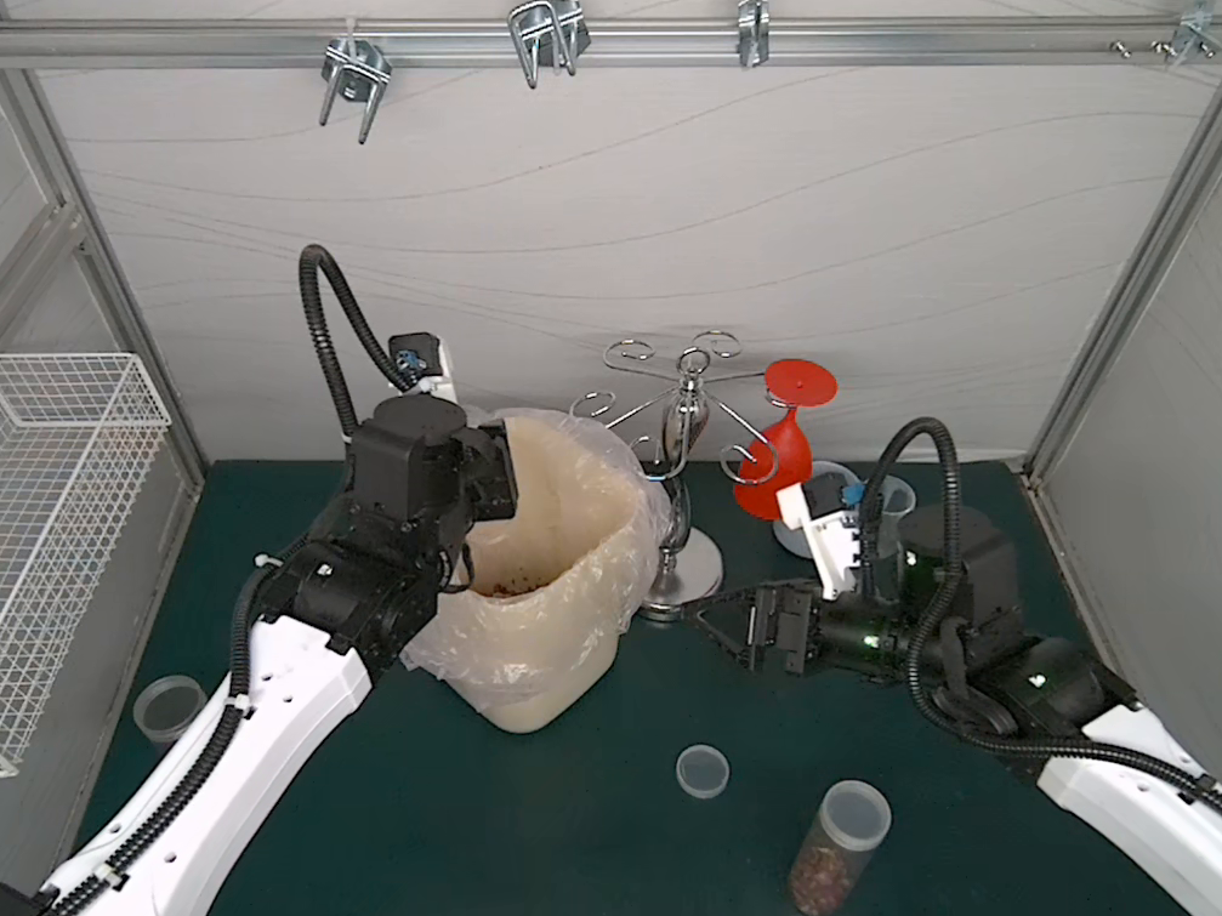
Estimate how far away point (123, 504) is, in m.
0.75
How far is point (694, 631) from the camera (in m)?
0.67
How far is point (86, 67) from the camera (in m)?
0.87
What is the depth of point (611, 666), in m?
1.01
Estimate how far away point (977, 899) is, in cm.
86.5
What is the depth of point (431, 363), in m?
0.62
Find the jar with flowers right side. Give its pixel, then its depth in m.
(854, 815), 0.741 m
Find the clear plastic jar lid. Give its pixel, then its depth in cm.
(702, 772), 94.7 cm
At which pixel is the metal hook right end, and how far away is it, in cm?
(1197, 22), 78.0 cm
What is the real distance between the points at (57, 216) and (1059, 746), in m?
1.03
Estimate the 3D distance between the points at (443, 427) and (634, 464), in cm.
33.6
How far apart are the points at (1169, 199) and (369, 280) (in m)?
0.90
